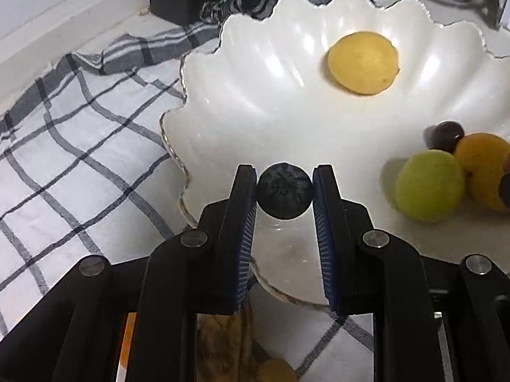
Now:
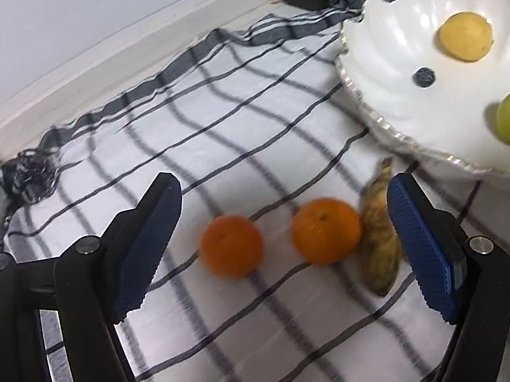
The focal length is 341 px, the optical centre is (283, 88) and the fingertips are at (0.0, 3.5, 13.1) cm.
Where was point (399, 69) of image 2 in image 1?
[269, 108]
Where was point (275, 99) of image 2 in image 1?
[117, 151]
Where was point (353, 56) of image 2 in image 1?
[197, 100]
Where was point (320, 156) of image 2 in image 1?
[158, 235]
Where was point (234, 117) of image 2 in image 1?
[71, 175]
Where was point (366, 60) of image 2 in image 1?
[220, 103]
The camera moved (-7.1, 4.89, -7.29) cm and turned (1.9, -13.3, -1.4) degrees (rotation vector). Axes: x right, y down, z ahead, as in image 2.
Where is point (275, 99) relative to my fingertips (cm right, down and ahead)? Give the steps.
In image 1: (117, 151)
Lens distortion: too large to triangulate
Depth by eye ≈ 36.0 cm
Right of the camera = (x - centre x) · depth / focal length = (275 - 283) · 36.0 / 341 = -0.8 cm
Down from the camera = (y - centre y) · depth / focal length = (99 - 88) · 36.0 / 341 = 1.2 cm
Offset = (right, down, depth) - fingertips = (-0.8, 1.2, 36.0) - (0.0, 3.5, 13.1) = (-0.8, -2.3, 22.9) cm
Between the fingers? no
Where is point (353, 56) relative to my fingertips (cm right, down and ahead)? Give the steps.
In image 1: (197, 100)
Lens distortion: small
Without the rotation = (197, 100) rotated by (-1.9, 13.3, 1.4) degrees = (277, 110)
Shift in x = 277 - 353 = -76 px
Pixels from centre = 277 - 283 = -6 px
Depth = (focal length · move right - pixels from centre · move ahead) / shift = (341 · (-7.1) - (-6) · (-7.29)) / (-76) = (-2421.1 - 43.74) / (-76) = -2464.84 / (-76) = 32.4 cm
Right of the camera = (x - centre x) · depth / focal length = (353 - 283) · 32.4 / 341 = 6.7 cm
Down from the camera = (y - centre y) · depth / focal length = (56 - 88) · 32.4 / 341 = -3.0 cm
Offset = (right, down, depth) - fingertips = (6.7, -3.0, 32.4) - (0.0, 3.5, 13.1) = (6.7, -6.5, 19.3) cm
Between the fingers? no
